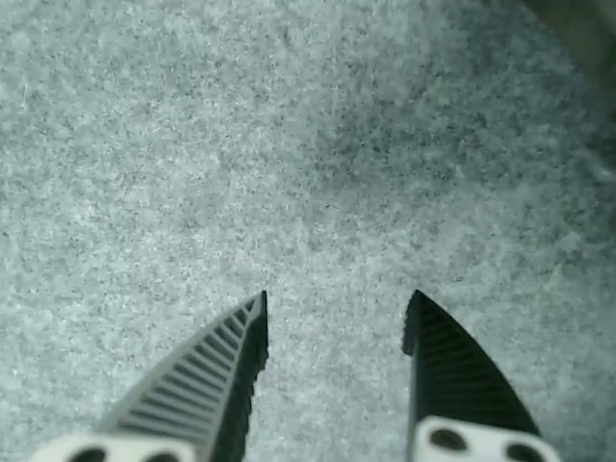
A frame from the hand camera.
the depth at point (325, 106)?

about 15.6 centimeters

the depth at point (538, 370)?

about 19.1 centimeters

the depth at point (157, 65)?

about 15.1 centimeters

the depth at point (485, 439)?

about 7.1 centimeters

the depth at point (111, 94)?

about 15.3 centimeters

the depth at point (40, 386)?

about 19.9 centimeters

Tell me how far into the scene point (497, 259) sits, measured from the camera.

about 17.3 centimeters

